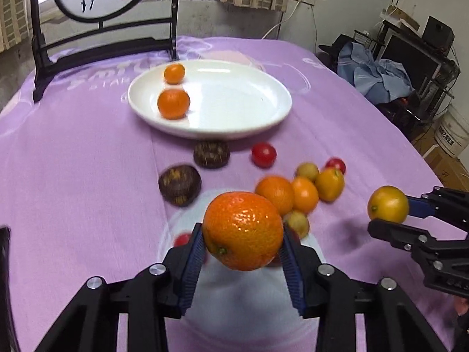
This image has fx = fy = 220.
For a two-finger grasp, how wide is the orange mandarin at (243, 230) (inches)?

1.6 in

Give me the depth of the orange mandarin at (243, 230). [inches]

3.6 in

